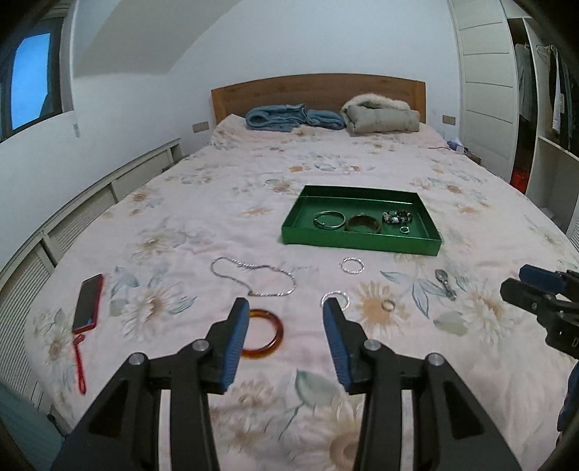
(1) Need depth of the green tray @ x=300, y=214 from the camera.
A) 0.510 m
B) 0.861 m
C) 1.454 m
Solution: A
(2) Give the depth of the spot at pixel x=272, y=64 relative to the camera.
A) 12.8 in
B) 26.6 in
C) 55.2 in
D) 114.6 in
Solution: C
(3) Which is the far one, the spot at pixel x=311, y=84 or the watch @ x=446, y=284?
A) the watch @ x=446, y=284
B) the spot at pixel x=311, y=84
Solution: B
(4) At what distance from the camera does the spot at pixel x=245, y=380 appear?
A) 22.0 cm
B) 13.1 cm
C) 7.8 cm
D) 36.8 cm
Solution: A
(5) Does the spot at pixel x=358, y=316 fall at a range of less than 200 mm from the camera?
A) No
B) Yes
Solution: A
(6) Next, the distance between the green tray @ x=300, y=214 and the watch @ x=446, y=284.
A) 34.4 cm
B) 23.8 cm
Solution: A
